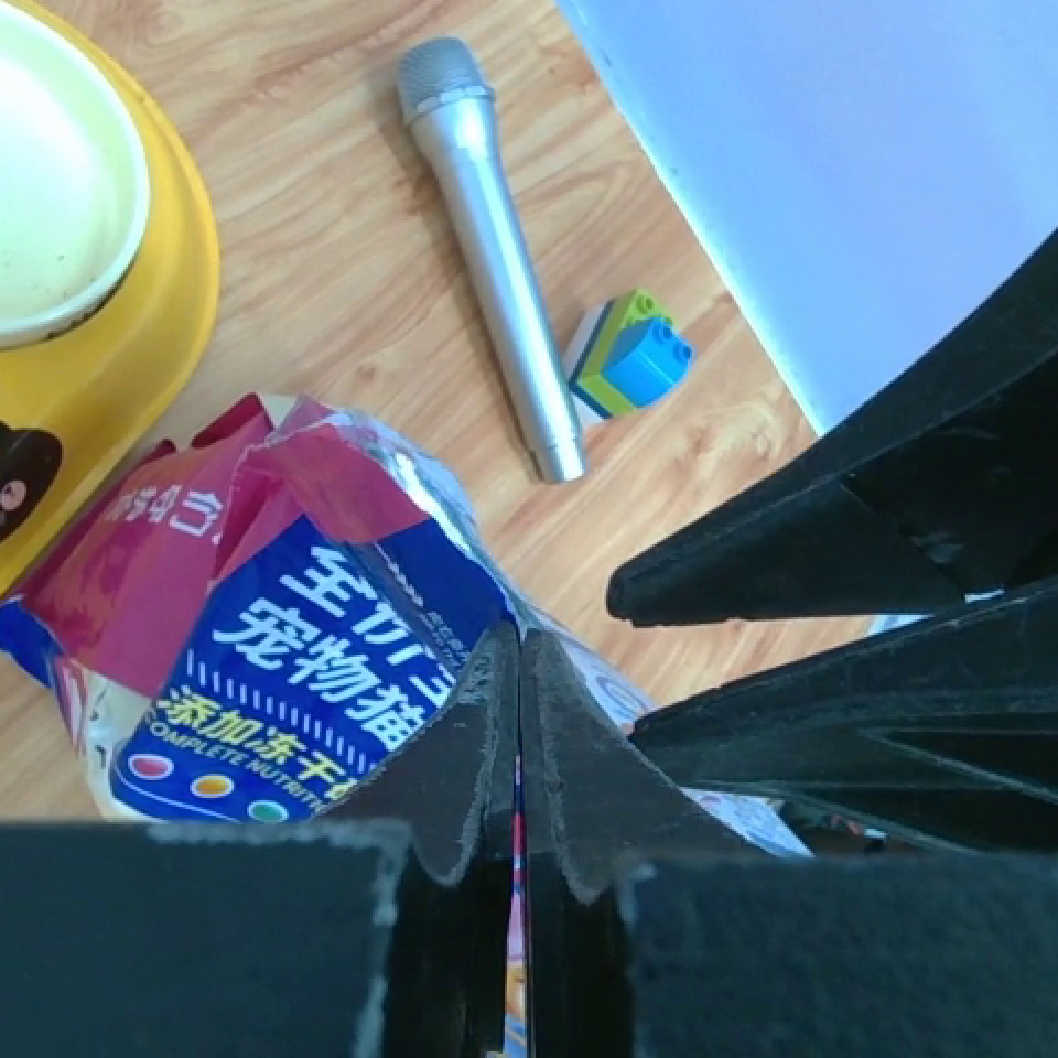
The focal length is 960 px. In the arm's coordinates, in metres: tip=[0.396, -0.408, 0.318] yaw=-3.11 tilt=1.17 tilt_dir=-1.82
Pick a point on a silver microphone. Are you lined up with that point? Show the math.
Silver microphone: pixel (444, 87)
Going straight down, the gripper lands at: (303, 671)
Error right in the image: about 0.114 m
Error up in the image: about 0.298 m
Image right, in the arm's axes = (cos(yaw), sin(yaw)) = (cos(-3.11), sin(-3.11)) = (-1.000, -0.032)
Image up, in the arm's axes = (-sin(yaw), cos(yaw)) = (0.032, -1.000)
Move = error right * image right + error up * image up = 0.114 * (-1.000, -0.032) + 0.298 * (0.032, -1.000) = (-0.104, -0.302) m
Target = tip + move = (0.396, -0.408) + (-0.104, -0.302) = (0.292, -0.710) m
Length of the move = sqrt((-0.104)^2 + (-0.302)^2) = 0.319 m
Lined up (within 0.02 m)? 0.319 >= 0.02, so no
